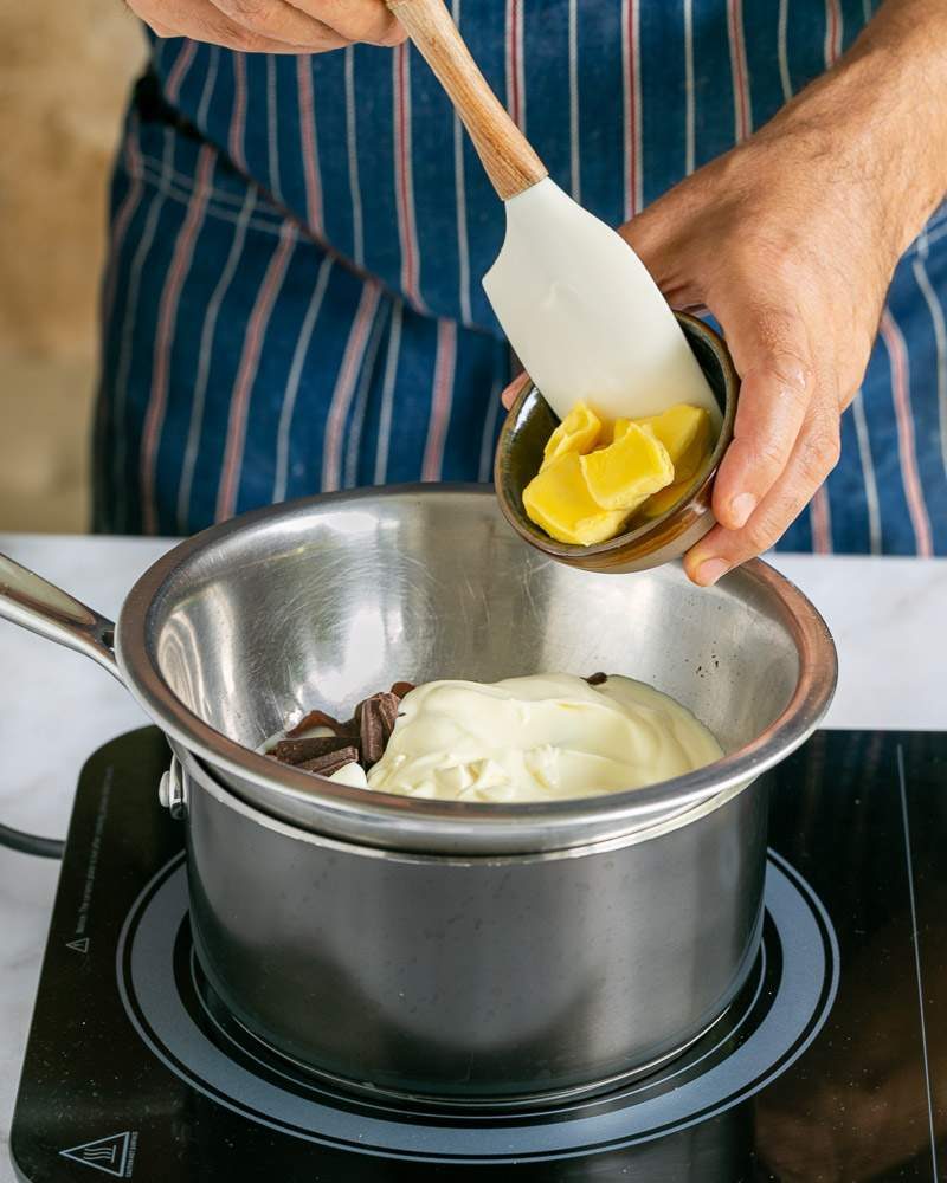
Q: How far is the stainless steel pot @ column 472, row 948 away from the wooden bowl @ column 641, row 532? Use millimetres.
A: 145
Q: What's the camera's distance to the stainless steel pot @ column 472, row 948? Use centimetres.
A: 68.6
